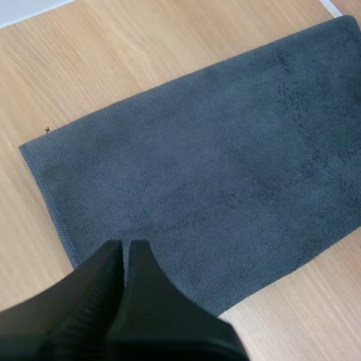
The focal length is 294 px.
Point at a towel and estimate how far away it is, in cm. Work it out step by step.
Pixel: (229, 174)
Opposite edges: (185, 76), (276, 279)
Size in the image = sqrt((276 - 185)^2 + (279 - 76)^2) = 222 px
True size: about 19.6 cm
Depth = focal length * true size / size in the image = 294 * 19.6 / 222 = 26.0 cm
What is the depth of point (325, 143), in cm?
27.2
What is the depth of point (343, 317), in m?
0.237
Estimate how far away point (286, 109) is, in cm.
27.9
